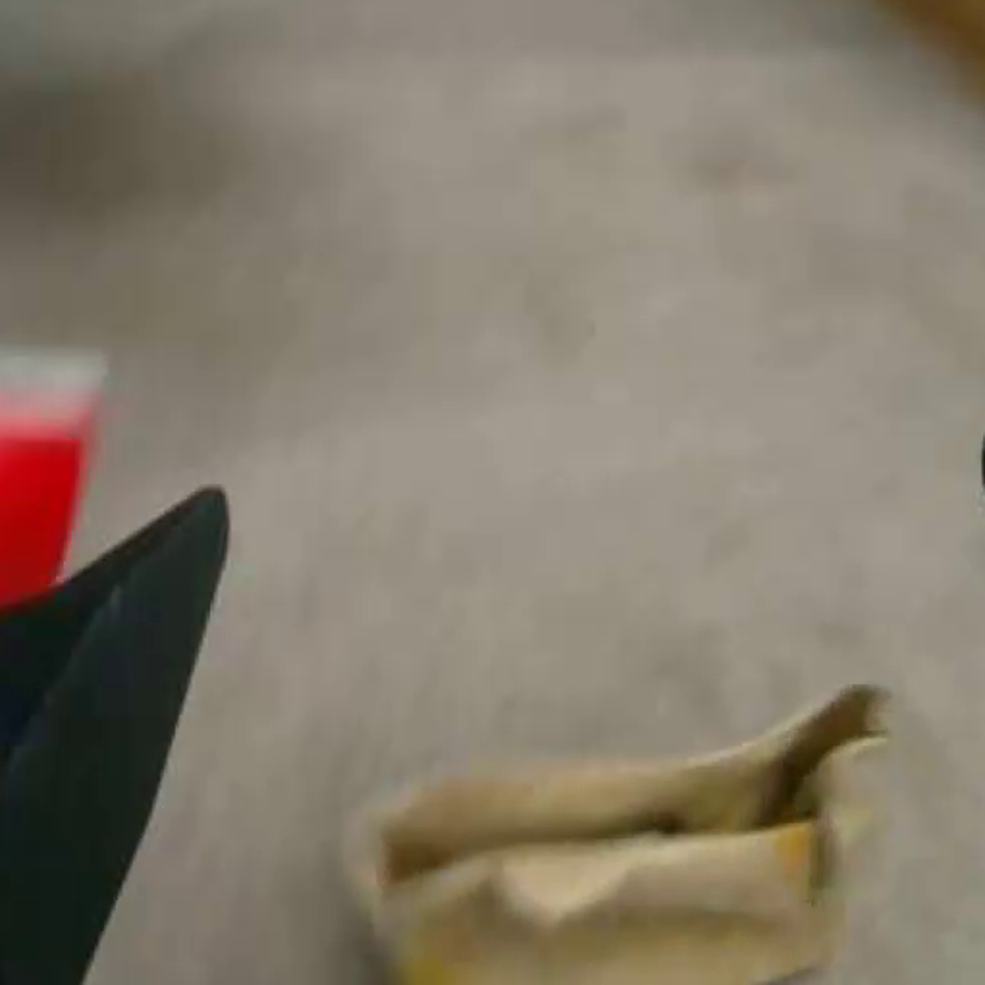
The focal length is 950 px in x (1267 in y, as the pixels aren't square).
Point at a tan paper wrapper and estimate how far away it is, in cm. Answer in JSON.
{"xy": [613, 895], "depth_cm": 28.9}
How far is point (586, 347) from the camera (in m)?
0.567
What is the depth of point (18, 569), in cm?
28.1
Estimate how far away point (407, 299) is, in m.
0.538
